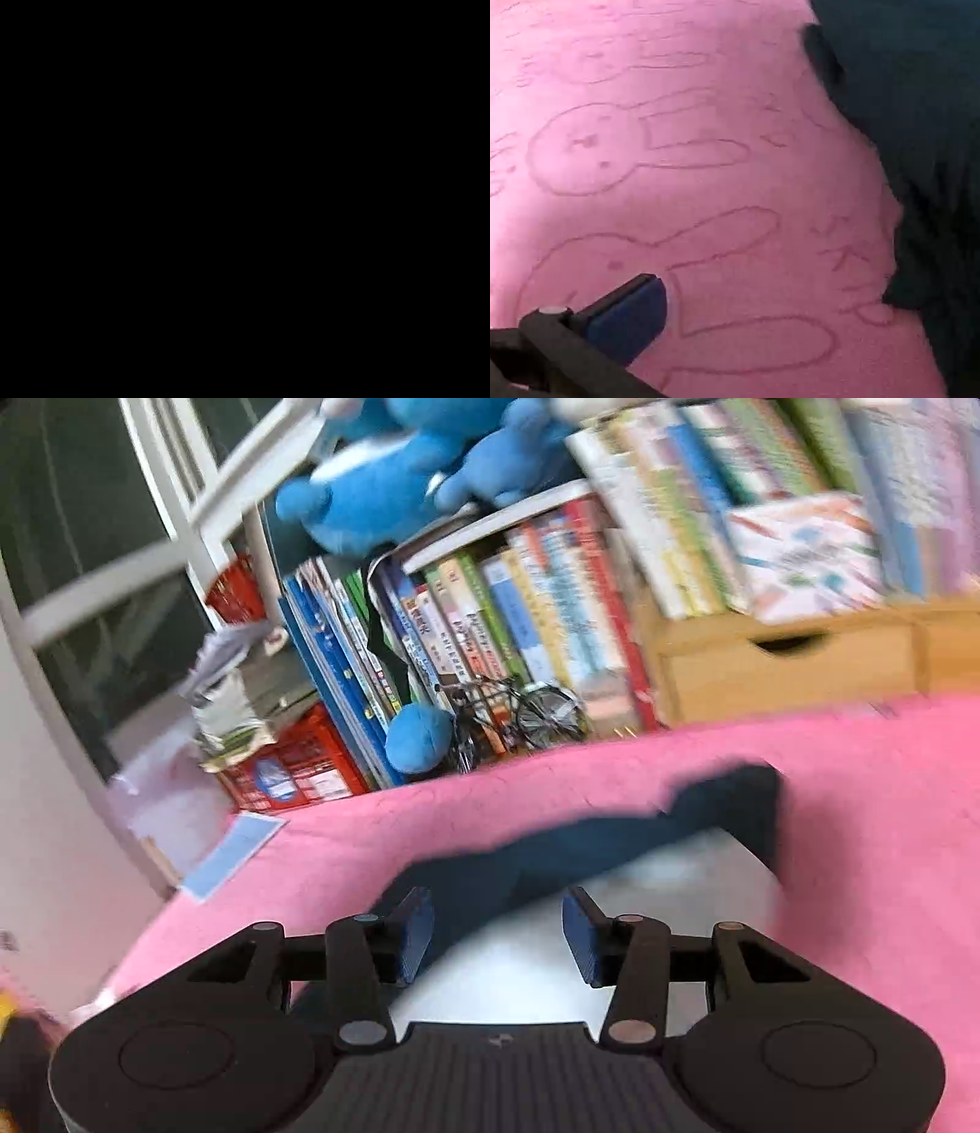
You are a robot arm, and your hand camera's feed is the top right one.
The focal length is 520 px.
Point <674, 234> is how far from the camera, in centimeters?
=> approximately 19.5 cm
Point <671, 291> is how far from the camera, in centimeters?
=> approximately 17.4 cm
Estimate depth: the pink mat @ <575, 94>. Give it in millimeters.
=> approximately 279 mm
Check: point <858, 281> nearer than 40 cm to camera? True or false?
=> true
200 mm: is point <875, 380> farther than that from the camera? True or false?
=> false
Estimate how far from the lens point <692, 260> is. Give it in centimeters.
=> approximately 18.5 cm
